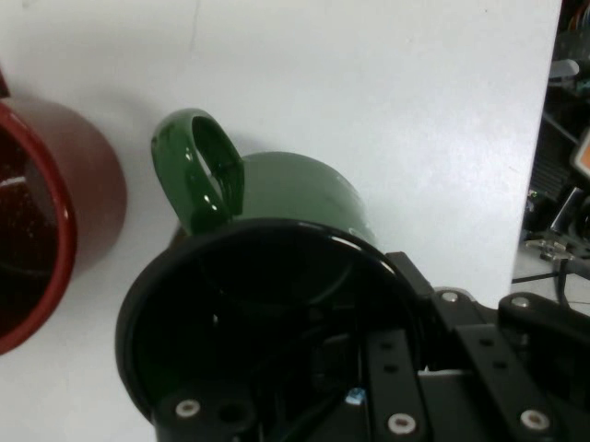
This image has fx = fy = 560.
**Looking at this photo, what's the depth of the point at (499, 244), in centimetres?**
Around 28.0 cm.

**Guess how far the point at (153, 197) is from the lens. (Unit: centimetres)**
The camera is 27.1 cm from the point at (153, 197).

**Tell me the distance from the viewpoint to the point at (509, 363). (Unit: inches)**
Somewhere near 4.4 in.

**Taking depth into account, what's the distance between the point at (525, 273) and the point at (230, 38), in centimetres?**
Close to 64.8 cm.

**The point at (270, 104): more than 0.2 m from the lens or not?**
yes

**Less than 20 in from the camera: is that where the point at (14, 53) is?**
yes

